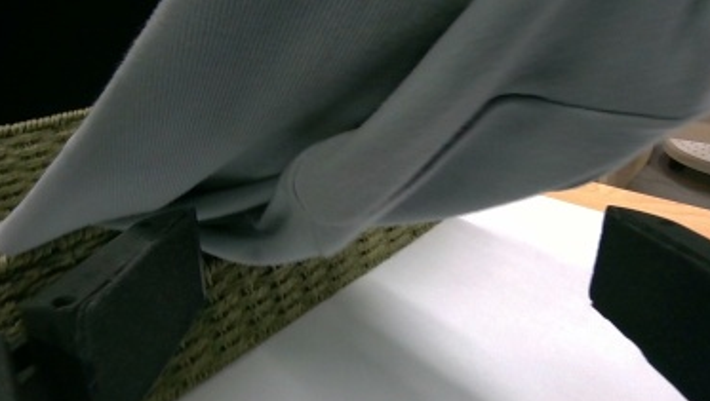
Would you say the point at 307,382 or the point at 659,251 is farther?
the point at 307,382

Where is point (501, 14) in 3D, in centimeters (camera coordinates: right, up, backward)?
(2.7, 3.5, -7.6)

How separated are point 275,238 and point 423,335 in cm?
15.8

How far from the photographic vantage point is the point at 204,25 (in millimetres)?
81

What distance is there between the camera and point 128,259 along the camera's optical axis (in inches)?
2.80

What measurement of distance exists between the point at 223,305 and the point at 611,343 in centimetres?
22.4

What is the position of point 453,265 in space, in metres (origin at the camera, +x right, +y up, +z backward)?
(0.075, -0.049, -0.314)

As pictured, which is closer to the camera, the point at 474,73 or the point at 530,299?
the point at 474,73

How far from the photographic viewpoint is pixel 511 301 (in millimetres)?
274

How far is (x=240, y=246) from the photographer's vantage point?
0.143 meters

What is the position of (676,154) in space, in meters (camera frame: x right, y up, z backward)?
(1.155, 0.164, -1.455)

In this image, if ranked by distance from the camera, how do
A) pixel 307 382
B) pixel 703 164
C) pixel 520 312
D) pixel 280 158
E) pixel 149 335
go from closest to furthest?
pixel 149 335, pixel 280 158, pixel 307 382, pixel 520 312, pixel 703 164

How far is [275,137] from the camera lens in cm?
11.1

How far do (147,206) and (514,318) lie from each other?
0.227 m

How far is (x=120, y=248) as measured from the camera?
0.075 m

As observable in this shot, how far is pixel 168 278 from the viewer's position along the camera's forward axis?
80mm

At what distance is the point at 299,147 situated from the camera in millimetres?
116

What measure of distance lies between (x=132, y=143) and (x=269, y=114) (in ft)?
0.120

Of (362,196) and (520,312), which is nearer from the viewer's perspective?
(362,196)

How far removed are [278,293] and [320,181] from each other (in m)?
0.171

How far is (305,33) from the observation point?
8.4 centimetres

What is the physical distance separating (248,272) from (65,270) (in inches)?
3.61

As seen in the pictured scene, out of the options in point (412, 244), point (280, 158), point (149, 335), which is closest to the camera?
point (149, 335)
